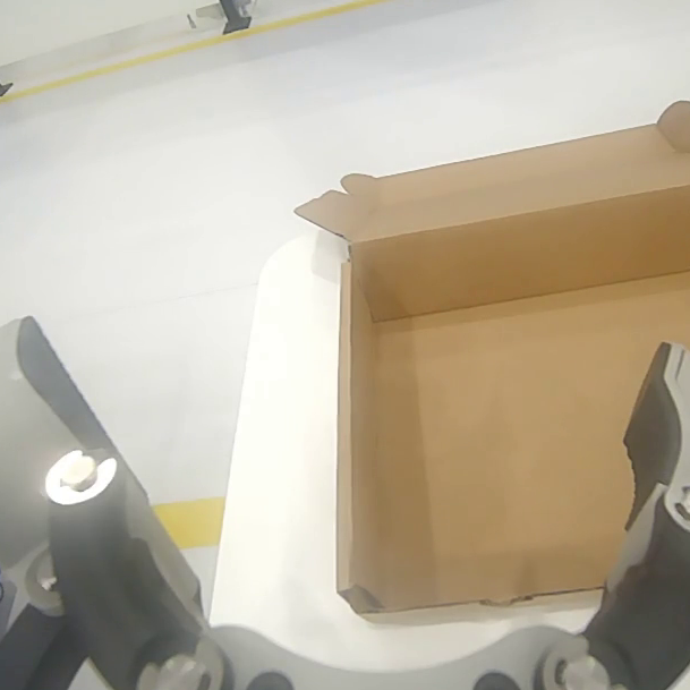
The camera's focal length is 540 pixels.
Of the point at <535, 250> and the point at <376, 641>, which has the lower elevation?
Of the point at <535, 250> and the point at <376, 641>, the point at <376, 641> is lower.
